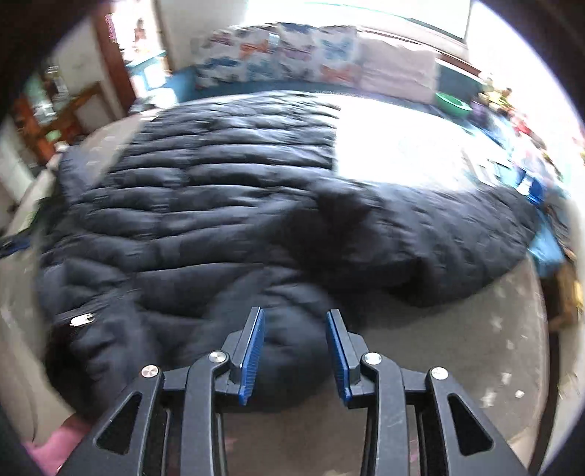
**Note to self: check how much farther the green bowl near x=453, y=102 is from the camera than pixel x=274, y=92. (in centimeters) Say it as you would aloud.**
fifty-seven centimetres

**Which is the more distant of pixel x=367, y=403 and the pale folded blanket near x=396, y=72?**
the pale folded blanket near x=396, y=72

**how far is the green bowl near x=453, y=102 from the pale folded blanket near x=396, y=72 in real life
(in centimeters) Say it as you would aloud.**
forty-one centimetres

